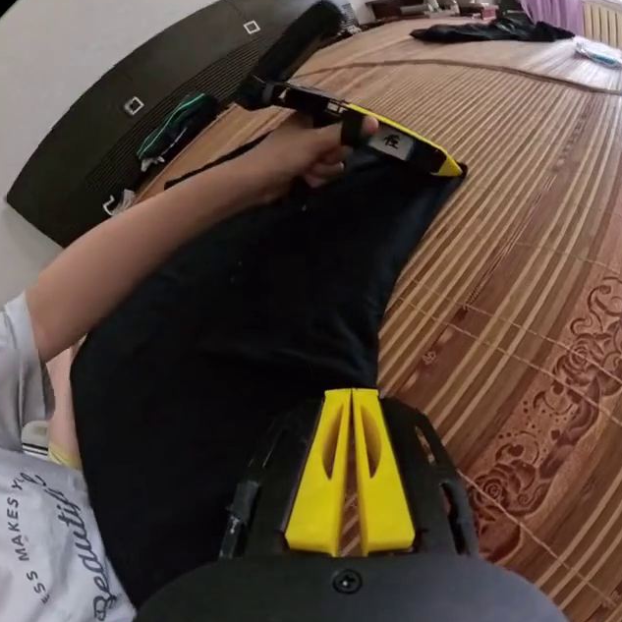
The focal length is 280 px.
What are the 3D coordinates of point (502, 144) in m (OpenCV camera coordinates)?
(0.262, -0.259, 0.307)

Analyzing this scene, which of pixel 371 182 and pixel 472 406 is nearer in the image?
pixel 472 406

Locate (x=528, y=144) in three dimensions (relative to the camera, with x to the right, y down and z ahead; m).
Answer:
(0.295, -0.260, 0.286)

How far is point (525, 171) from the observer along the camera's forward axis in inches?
10.53

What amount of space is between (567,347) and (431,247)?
17.3 cm

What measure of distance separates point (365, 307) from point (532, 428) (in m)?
0.189

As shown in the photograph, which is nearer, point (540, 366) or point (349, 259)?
point (540, 366)

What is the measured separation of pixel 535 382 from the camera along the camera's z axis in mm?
155

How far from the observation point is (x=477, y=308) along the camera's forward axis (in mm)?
219

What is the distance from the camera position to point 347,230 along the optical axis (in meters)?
0.350

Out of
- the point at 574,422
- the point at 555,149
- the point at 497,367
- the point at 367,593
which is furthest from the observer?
the point at 555,149

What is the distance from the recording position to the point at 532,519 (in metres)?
0.105

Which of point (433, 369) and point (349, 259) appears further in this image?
point (349, 259)

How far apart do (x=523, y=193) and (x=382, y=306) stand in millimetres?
225

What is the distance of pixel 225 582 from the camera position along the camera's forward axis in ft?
0.119

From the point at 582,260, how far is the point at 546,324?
0.082 metres

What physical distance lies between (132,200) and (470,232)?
1685 millimetres

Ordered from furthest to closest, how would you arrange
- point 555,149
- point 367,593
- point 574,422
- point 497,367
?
1. point 555,149
2. point 497,367
3. point 574,422
4. point 367,593

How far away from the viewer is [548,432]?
0.425ft

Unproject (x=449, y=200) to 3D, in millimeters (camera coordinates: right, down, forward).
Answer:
(163, -142, 302)

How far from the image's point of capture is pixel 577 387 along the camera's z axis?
13.1 cm

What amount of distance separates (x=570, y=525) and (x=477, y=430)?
0.100 metres

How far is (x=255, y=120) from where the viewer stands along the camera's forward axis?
867 mm
